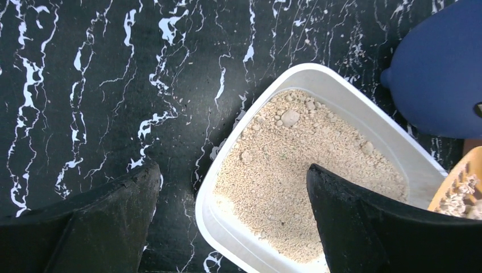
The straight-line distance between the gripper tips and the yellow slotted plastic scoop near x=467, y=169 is 17.0 cm.
